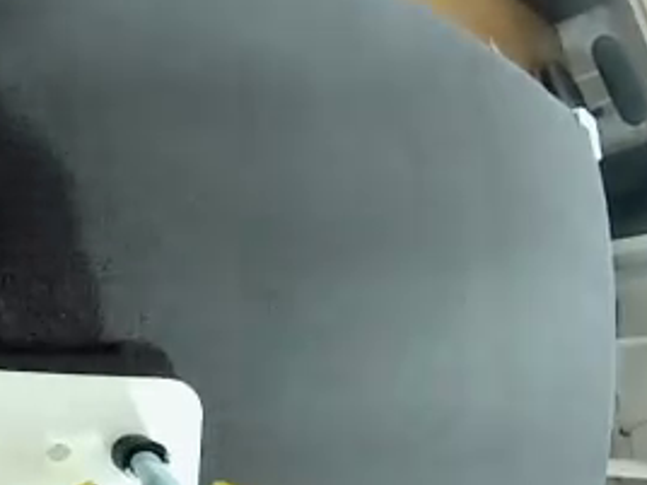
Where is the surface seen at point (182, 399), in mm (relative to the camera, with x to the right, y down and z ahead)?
(-37, 43, 130)

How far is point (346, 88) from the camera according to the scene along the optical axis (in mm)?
208

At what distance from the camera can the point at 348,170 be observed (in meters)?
0.20

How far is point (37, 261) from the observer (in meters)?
0.12

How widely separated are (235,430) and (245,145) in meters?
0.09

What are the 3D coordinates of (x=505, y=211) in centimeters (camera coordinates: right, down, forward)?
(10.2, -1.9, 27.1)

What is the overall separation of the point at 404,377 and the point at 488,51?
0.735ft

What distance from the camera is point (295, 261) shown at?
0.17 meters

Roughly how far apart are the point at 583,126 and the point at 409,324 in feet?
1.04

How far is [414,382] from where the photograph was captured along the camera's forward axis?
0.655ft

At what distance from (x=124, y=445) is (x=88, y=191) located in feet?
0.23

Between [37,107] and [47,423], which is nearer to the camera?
[47,423]

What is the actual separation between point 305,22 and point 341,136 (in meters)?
0.05

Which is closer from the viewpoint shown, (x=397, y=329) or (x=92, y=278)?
(x=92, y=278)

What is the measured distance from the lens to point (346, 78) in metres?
0.21

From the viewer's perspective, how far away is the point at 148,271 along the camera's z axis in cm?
13.9

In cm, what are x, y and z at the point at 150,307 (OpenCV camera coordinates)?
(-4.8, 1.8, 13.7)

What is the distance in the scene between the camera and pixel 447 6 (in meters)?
1.80

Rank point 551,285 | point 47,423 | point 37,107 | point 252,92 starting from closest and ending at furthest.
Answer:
point 47,423 < point 37,107 < point 252,92 < point 551,285

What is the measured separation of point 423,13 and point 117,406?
25.4 centimetres

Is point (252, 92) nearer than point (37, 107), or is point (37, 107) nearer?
point (37, 107)

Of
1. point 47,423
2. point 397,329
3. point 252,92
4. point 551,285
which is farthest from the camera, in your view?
point 551,285

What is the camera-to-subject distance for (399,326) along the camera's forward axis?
199mm
